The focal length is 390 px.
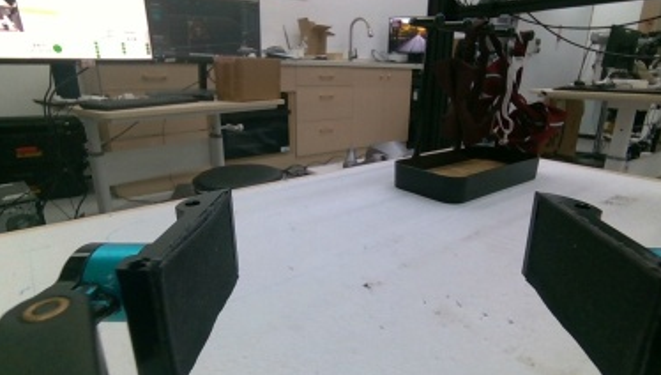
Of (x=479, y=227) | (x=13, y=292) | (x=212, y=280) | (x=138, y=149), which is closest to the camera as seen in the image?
(x=212, y=280)

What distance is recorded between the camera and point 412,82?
11.782ft

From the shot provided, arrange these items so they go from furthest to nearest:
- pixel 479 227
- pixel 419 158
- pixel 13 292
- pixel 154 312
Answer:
1. pixel 419 158
2. pixel 479 227
3. pixel 13 292
4. pixel 154 312

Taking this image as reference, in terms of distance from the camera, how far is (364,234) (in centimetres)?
33.5

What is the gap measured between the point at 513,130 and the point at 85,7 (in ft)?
5.167

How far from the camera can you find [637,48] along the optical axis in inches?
79.05

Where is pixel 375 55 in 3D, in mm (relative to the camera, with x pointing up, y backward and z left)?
(1223, -3574, -421)

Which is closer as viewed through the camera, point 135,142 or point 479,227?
point 479,227

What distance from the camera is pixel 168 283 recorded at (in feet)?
0.234

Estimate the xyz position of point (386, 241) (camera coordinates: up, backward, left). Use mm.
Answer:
(-46, -322, -47)

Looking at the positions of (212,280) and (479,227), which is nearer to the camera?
(212,280)

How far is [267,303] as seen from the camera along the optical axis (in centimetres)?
23.6

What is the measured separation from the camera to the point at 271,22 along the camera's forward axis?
3.007 m

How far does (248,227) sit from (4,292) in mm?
170

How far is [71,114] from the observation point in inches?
54.24

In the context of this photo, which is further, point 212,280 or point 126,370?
point 126,370

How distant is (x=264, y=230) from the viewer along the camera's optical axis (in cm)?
34.4

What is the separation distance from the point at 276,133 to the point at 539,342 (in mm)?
2827

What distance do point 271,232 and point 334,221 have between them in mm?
61

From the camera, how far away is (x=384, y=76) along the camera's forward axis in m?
3.375

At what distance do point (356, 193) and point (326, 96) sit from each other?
8.978 feet

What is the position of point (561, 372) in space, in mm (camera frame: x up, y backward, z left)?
(-89, -178, -111)

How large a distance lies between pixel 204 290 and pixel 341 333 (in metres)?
0.139
